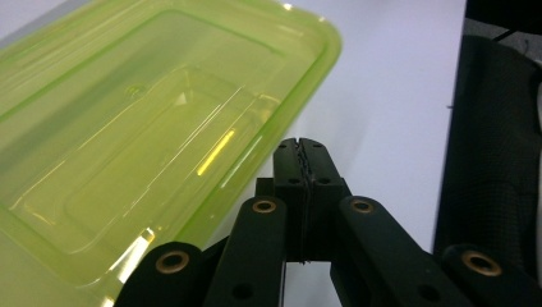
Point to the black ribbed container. Not in the image.
Can you tell how far point [279, 24] is from the camera (mm)? 207
